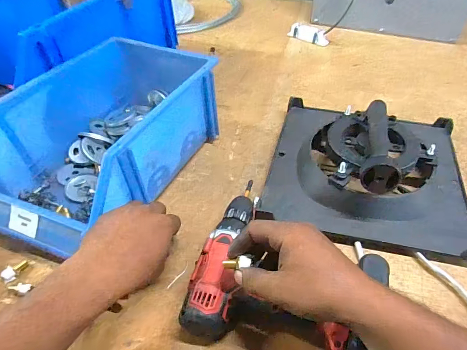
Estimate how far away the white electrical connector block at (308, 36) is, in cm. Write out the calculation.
Endpoints: (288, 32), (329, 43)
Real size ~ 11.3 cm
Size in pixels = sqrt((329 - 288)**2 + (43 - 32)**2) = 42 px
Focal length ~ 330 px
Distance = focal length * real size / size in pixels = 330 * 11.3 / 42 = 88.8 cm
